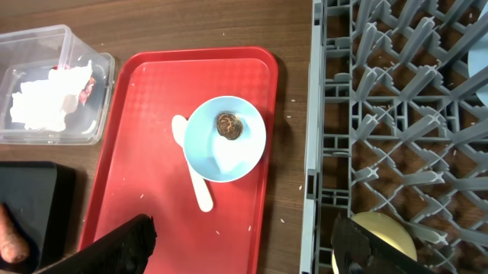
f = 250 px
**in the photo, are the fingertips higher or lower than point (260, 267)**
Higher

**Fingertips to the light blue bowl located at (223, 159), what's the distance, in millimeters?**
279 mm

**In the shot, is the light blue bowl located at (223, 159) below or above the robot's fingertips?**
Above

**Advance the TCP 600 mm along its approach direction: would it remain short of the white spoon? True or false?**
False

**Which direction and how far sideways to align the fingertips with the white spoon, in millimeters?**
Left by 104 mm

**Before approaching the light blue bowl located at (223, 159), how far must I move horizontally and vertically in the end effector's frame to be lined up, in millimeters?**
Left by 30 mm, down by 115 mm

